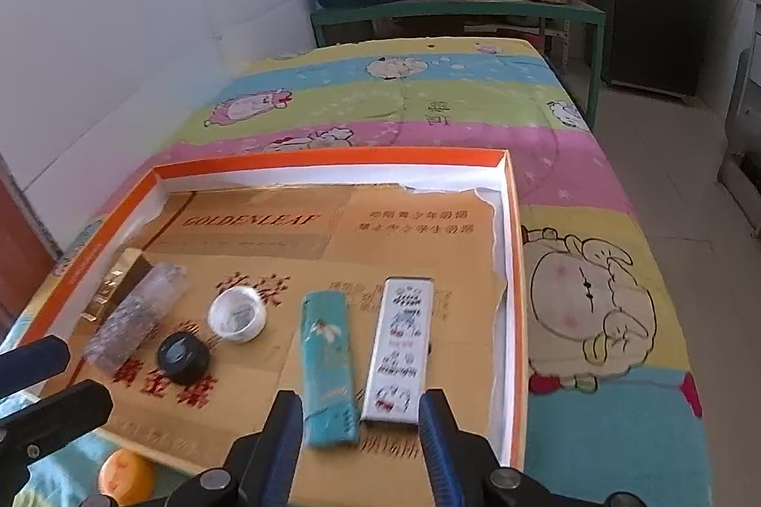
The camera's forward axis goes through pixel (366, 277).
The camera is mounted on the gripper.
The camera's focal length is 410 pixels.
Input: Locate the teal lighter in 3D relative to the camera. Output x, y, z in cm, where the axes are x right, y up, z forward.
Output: (-1.4, -4.7, 16.8)
